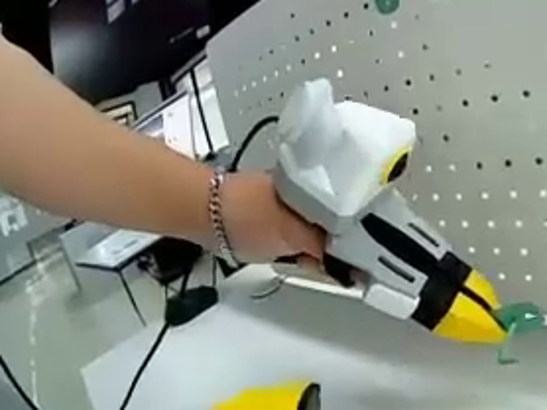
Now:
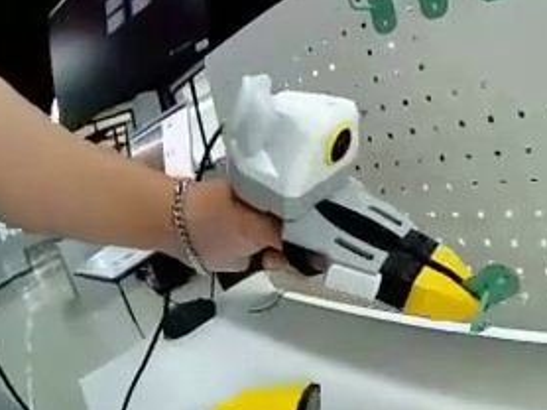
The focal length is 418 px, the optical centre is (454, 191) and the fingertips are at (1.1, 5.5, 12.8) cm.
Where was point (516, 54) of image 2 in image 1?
[520, 32]
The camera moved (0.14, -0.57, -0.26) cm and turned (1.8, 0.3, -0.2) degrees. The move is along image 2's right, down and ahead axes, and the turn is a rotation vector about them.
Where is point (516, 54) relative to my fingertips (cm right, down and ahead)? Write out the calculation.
Same point in image 1: (520, 32)
Lens distortion: small
Without the rotation = (520, 32) rotated by (-1.8, -0.3, 0.2) degrees = (518, 47)
Parallax in y = 47 - 54 = -7 px, too small to triangulate
Depth ≈ 28.9 cm
Right of the camera ≈ 4.5 cm
Down from the camera ≈ -10.0 cm
From the fingertips = (right, down, depth) - fingertips = (4.5, -10.0, 28.9) - (1.1, 5.5, 12.8) = (3.4, -15.5, 16.1) cm
If I closed now, would that point be between the fingertips? no
